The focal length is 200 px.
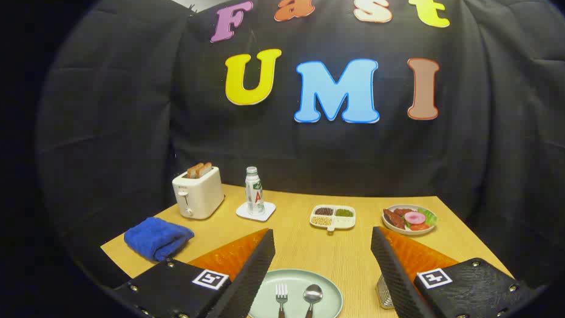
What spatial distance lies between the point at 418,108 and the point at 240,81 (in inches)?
33.39

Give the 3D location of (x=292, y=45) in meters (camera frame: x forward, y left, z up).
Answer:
(0.785, -0.018, 0.604)

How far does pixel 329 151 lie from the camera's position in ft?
2.76

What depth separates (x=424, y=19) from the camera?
1.709 ft

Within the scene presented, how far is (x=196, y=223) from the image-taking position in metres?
0.65

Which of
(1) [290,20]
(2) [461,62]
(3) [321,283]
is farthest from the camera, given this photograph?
(1) [290,20]

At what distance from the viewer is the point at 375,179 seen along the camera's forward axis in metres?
0.80

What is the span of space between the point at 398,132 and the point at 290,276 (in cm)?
72.9

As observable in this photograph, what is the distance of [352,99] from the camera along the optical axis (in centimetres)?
75.3

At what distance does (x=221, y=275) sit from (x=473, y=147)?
1029 mm

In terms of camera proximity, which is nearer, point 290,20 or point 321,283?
point 321,283

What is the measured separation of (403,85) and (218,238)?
96.1cm

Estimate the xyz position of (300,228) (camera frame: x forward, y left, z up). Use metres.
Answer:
(0.638, -0.053, -0.271)

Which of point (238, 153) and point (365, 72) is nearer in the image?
point (365, 72)

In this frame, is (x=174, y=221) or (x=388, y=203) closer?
(x=174, y=221)

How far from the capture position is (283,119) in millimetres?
878

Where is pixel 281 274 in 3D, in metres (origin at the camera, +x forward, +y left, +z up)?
(0.395, 0.018, -0.310)

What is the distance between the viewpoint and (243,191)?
98.0 centimetres

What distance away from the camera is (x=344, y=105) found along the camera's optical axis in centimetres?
77.4

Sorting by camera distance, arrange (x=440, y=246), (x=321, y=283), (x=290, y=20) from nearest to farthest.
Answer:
1. (x=321, y=283)
2. (x=440, y=246)
3. (x=290, y=20)

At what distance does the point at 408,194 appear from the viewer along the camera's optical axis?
0.77 metres

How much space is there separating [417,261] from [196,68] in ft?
4.23

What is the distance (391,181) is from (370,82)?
19.98 inches
